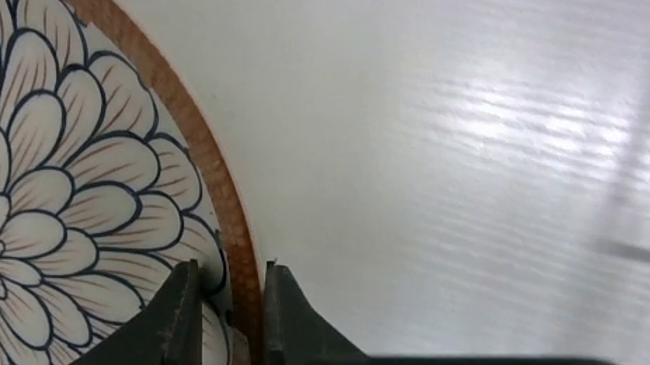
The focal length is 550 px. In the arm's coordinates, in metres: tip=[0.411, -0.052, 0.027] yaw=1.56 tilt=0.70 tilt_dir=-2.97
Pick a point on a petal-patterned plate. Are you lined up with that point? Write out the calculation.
Petal-patterned plate: pixel (10, 194)
Spot straight below the gripper: (238, 273)
Offset right in the image: about -0.070 m
Offset up in the image: about 0.019 m
Image right, in the arm's axes = (cos(yaw), sin(yaw)) = (cos(1.56), sin(1.56)) = (0.011, 1.000)
Image up, in the arm's axes = (-sin(yaw), cos(yaw)) = (-1.000, 0.011)
Move = offset right * image right + offset up * image up = -0.070 * (0.011, 1.000) + 0.019 * (-1.000, 0.011) = (-0.020, -0.070) m
Target = tip + move = (0.411, -0.052) + (-0.020, -0.070) = (0.391, -0.122) m
Length of the move = sqrt((-0.020)^2 + (-0.070)^2) = 0.073 m
Lined up (within 0.02 m)? 0.073 >= 0.02, so no
